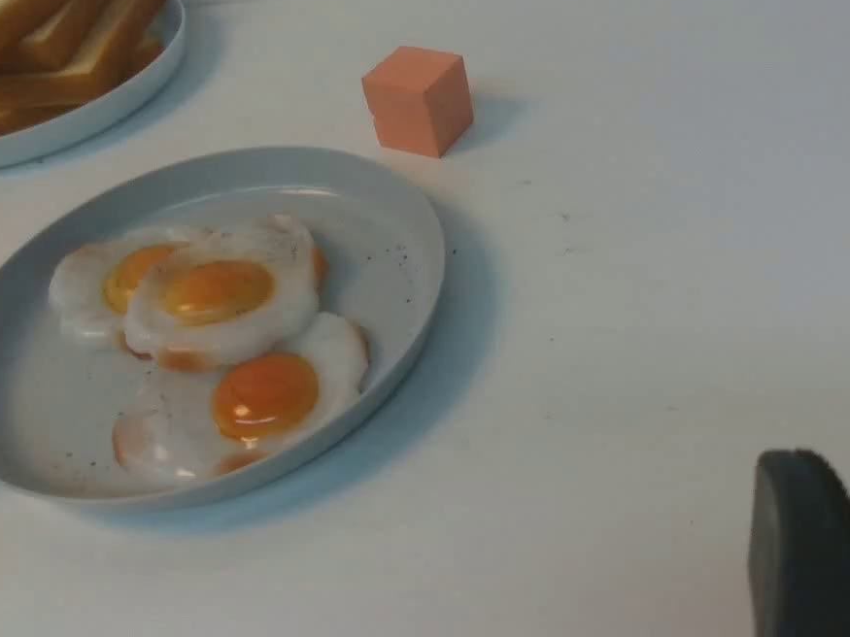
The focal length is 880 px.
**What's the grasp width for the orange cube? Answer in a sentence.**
The real-world width of the orange cube is close to 1.9 in.

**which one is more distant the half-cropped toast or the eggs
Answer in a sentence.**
Of the half-cropped toast and the eggs, the more distant from the viewpoint is the half-cropped toast.

